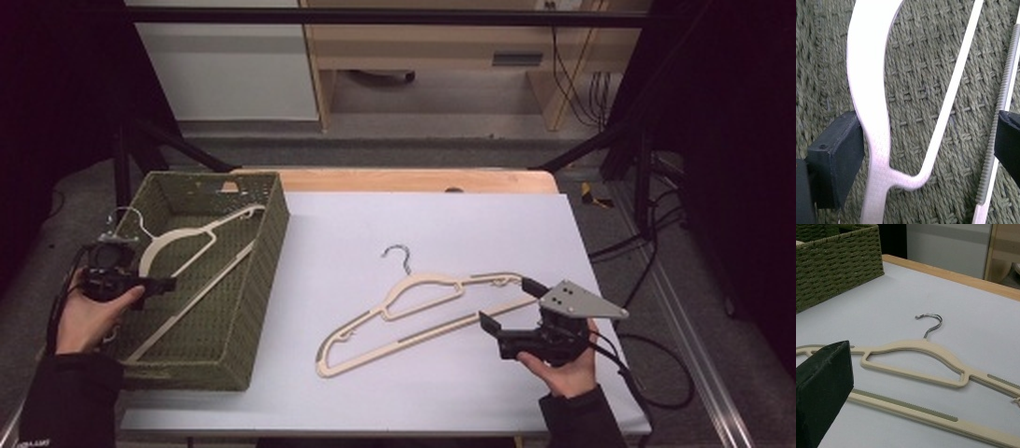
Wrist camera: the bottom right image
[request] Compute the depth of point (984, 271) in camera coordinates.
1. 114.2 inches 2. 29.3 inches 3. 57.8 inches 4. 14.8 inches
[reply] 3. 57.8 inches
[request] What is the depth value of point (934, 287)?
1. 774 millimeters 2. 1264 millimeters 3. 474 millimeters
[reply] 3. 474 millimeters
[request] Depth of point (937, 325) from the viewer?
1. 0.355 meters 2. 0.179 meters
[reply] 1. 0.355 meters
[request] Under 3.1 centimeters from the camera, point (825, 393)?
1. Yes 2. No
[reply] 2. No
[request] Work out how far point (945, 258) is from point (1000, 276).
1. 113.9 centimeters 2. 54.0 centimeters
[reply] 2. 54.0 centimeters
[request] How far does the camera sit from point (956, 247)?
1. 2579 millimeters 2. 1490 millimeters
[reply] 2. 1490 millimeters
